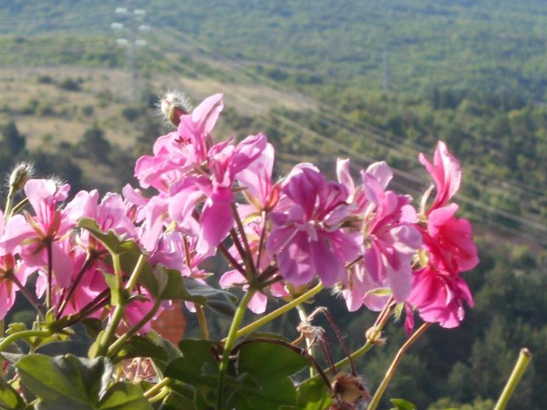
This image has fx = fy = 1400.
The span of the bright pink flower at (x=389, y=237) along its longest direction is 4.9 cm.
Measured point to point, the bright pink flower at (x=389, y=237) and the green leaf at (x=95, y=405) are 13.5 cm apart.
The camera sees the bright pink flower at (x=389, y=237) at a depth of 55.7 cm.
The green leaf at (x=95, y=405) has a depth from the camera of 53.1 cm.
